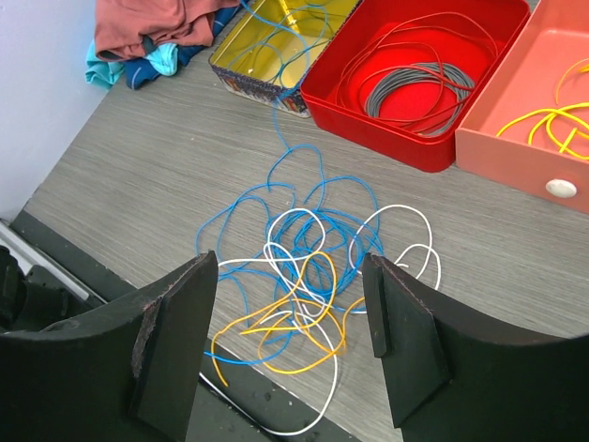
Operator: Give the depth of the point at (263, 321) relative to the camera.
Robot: About 14.9 inches
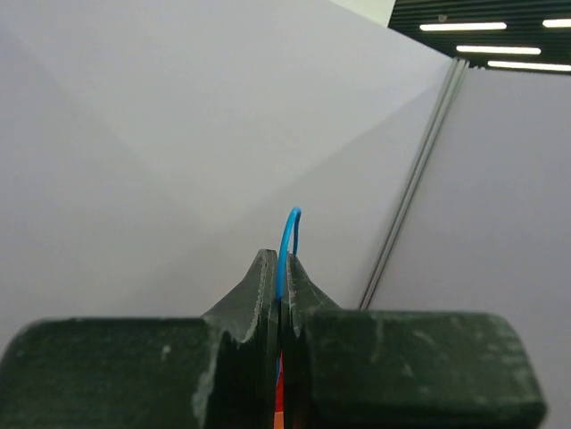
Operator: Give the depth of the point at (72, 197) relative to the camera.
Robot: About 25.2 inches
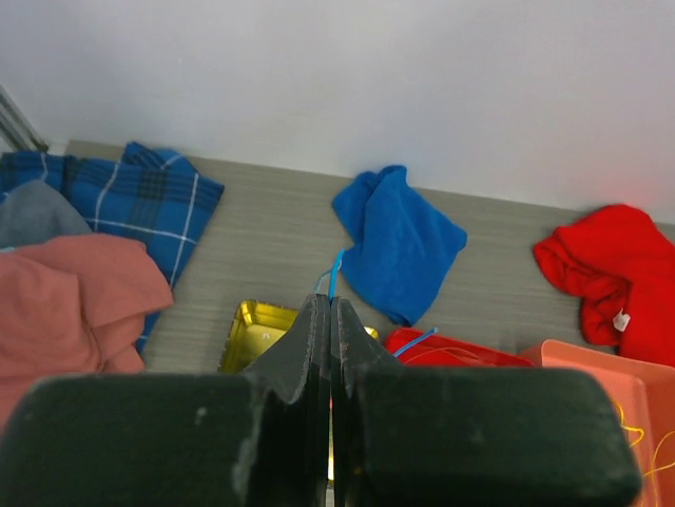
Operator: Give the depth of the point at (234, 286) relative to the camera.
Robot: About 21.0 inches
